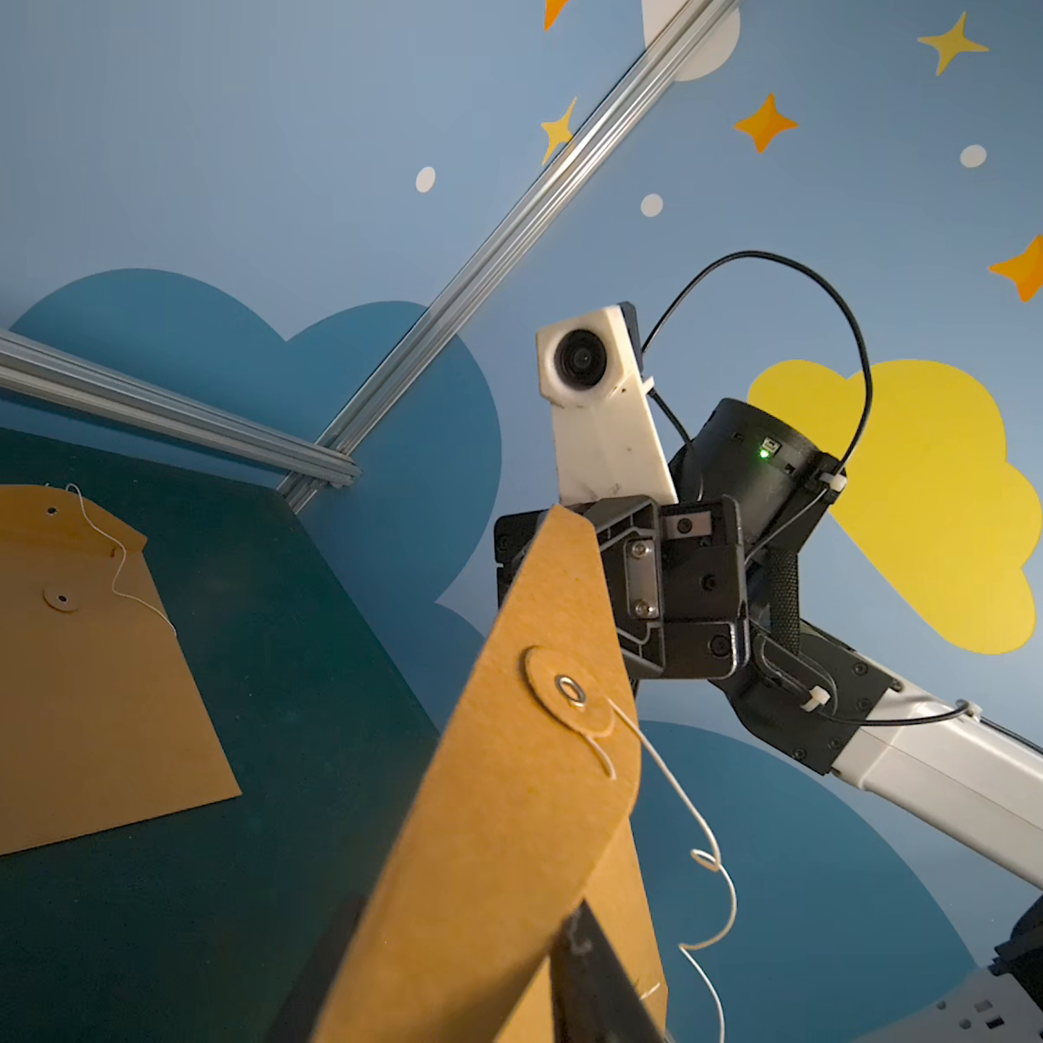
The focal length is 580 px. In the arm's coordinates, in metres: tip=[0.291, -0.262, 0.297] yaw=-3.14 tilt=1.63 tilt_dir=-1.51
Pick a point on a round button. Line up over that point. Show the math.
Round button: at (569, 693)
Spot straight below the gripper: (461, 898)
Offset right in the picture ≈ -0.003 m
Offset up in the picture ≈ 0.020 m
Picture right, in the arm's axes = (cos(yaw), sin(yaw)) = (cos(-3.14), sin(-3.14)) = (-1.000, -0.002)
Picture up, in the arm's axes = (-sin(yaw), cos(yaw)) = (0.002, -1.000)
Move = offset right · picture right + offset up · picture up = -0.003 · (-1.000, -0.002) + 0.020 · (0.002, -1.000) = (0.003, -0.020) m
Target = tip + move = (0.291, -0.262) + (0.003, -0.020) = (0.294, -0.282) m
Distance to move = √(0.003² + (-0.020)²) = 0.02022 m
Lined up to begin with (within 0.02 m)? 0.02022 ≥ 0.02, so no
